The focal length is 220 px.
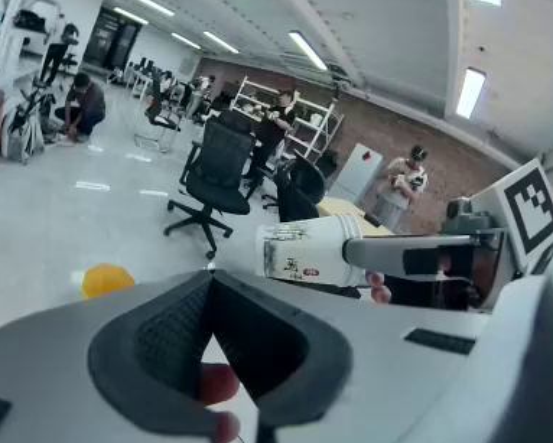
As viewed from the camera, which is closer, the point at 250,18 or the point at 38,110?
the point at 38,110

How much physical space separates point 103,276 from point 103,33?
245.18 inches

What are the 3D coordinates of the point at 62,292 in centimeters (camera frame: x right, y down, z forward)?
(-96.5, 41.9, 73.6)

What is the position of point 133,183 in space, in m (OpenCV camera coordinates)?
(-1.329, -0.309, 1.734)

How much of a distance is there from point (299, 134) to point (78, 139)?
4478 mm

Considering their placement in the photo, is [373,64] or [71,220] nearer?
[71,220]

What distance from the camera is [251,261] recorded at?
1932 mm

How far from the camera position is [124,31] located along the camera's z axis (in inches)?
123.14

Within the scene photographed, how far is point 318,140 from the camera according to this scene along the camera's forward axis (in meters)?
4.82

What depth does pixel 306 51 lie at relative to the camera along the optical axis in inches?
123.74

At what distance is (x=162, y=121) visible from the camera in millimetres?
2432

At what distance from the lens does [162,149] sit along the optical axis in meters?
2.79

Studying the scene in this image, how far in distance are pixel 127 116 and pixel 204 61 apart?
3.19 metres

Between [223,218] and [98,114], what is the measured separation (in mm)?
1814

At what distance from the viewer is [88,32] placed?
2.65 meters

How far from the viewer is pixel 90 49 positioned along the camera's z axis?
292.2 centimetres

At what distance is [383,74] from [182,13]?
476.2cm

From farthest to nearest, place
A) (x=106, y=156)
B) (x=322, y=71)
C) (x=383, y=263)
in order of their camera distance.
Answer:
1. (x=322, y=71)
2. (x=106, y=156)
3. (x=383, y=263)

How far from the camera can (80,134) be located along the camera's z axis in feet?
5.50

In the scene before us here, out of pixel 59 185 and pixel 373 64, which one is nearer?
pixel 59 185

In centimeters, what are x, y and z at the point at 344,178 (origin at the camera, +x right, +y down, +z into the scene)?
(131.9, -78.6, 426.4)

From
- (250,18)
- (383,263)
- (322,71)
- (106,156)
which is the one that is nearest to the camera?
(383,263)

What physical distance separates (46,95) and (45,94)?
0.03 metres
